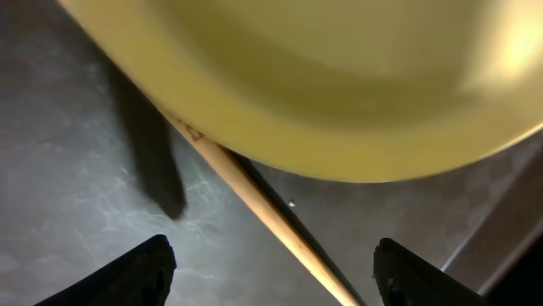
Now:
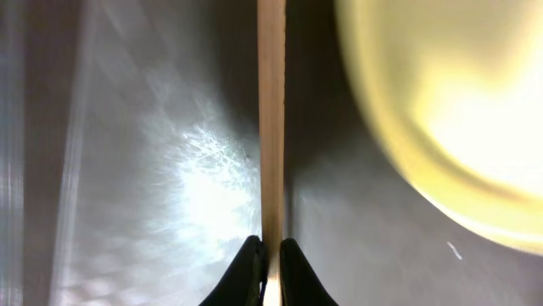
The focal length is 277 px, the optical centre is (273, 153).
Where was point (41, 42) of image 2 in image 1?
out of view
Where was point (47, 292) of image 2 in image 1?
out of view
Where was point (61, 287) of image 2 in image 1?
out of view
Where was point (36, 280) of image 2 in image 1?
out of view
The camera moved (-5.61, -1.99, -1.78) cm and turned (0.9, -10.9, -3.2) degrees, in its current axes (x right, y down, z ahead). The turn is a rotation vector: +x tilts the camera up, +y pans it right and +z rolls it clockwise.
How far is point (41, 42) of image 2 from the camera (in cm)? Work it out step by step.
In image 1: out of view, so can't triangulate
Estimated depth: about 8.8 cm
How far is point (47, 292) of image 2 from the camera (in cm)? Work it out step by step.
In image 1: out of view, so can't triangulate
Estimated depth: about 14.4 cm
